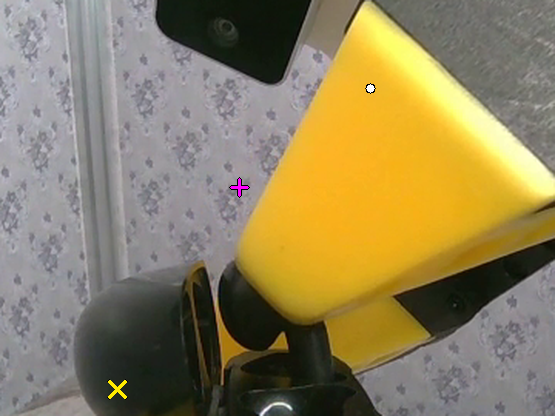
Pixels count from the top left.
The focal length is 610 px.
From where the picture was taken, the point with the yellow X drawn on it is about 6.7 cm away.
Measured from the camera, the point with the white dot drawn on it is 7.7 cm away.
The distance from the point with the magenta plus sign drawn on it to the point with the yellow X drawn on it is 69.9 cm.
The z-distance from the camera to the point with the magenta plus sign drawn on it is 76.3 cm.
